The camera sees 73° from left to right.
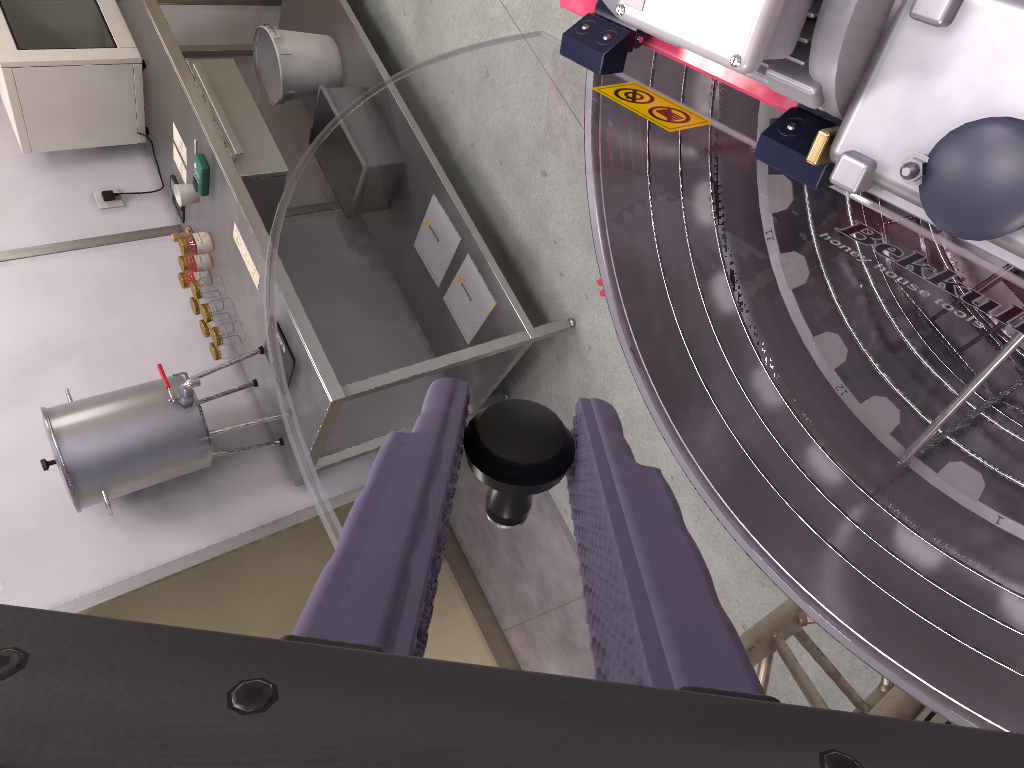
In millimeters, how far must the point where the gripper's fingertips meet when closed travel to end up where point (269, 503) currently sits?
2313

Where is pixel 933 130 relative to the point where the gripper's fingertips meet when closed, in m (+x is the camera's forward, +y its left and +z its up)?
(0.088, -0.177, 0.120)

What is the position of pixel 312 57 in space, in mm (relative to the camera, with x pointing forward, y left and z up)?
(2657, 760, 1244)

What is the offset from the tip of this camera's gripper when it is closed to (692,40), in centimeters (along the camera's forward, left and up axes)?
(10.2, -7.8, 16.5)

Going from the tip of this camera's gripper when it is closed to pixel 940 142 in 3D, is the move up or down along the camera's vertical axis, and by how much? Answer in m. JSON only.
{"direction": "up", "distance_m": 0.112}

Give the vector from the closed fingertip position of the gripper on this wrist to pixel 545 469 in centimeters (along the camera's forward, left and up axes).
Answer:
(-2.7, -0.7, -1.0)

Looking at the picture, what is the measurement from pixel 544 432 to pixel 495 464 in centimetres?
1.6

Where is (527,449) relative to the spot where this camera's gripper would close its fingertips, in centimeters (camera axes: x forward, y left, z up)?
(-2.6, -0.2, -0.4)

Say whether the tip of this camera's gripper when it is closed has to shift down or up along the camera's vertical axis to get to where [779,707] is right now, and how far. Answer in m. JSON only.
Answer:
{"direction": "down", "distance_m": 0.023}

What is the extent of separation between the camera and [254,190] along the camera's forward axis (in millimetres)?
2143

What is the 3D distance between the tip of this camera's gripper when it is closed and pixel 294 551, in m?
3.346

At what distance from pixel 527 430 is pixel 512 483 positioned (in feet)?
0.049

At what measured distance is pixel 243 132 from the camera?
2.133m

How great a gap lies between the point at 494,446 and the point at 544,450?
13mm

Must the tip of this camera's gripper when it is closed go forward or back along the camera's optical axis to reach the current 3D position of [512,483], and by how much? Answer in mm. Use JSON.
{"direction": "back", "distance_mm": 28}

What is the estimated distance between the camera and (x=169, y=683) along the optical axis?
67 millimetres

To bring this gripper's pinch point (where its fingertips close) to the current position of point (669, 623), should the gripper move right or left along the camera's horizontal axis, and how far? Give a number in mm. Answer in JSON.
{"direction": "right", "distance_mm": 22}

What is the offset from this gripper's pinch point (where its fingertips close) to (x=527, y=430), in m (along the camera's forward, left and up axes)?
(-0.023, -0.002, 0.000)

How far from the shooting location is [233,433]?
7.864 feet

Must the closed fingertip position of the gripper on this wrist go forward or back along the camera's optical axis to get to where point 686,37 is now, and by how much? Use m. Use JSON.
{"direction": "forward", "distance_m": 0.104}
